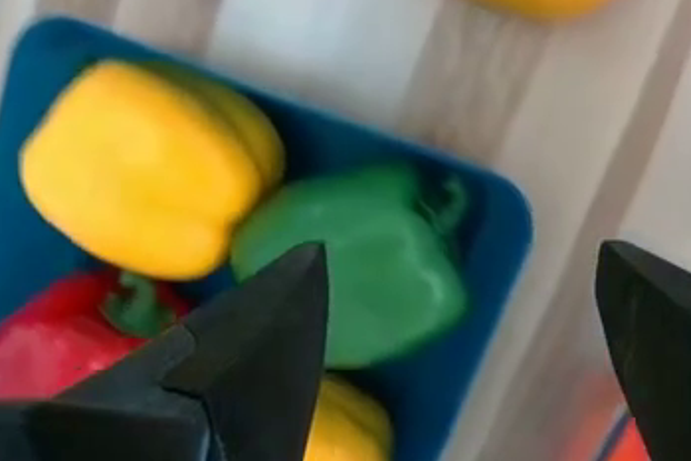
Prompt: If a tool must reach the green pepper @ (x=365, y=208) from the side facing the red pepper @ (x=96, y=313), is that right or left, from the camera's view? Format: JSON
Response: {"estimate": "left"}

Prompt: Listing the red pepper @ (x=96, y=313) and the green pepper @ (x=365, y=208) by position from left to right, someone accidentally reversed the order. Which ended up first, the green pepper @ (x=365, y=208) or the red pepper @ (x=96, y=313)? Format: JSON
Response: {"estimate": "the green pepper"}

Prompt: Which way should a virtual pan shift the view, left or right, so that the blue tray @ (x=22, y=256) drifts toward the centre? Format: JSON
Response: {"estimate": "left"}

